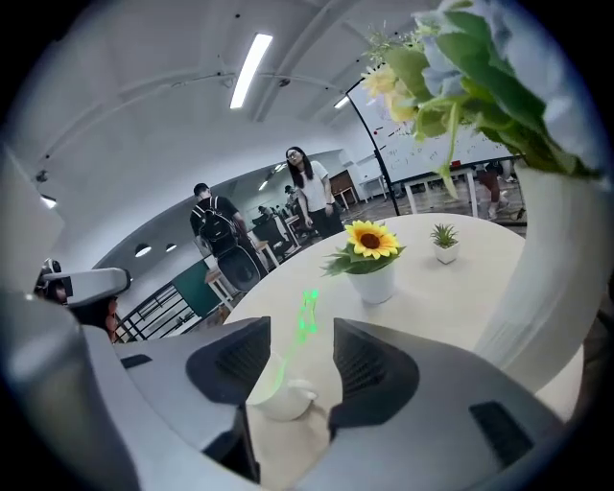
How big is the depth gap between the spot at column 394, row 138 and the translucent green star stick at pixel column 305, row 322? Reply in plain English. The depth of the spot at column 394, row 138 exceeds that of the translucent green star stick at pixel column 305, row 322 by 0.48 meters.
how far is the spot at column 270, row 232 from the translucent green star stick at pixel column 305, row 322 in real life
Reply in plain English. A straight line from the translucent green star stick at pixel column 305, row 322 to the spot at column 270, row 232 would be 2.56 meters long.
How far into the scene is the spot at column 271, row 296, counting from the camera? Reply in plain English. The spot at column 271, row 296 appears at a camera distance of 0.52 meters.
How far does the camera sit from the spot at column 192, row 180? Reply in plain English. The camera is separated from the spot at column 192, row 180 by 2.10 meters.
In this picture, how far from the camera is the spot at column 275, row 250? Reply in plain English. From the viewpoint of this photo, the spot at column 275, row 250 is 2.63 meters away.
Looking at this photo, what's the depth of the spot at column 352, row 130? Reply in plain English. In camera coordinates, the spot at column 352, row 130 has a depth of 3.62 meters.
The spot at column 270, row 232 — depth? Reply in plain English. The spot at column 270, row 232 lies at roughly 2.75 meters from the camera.
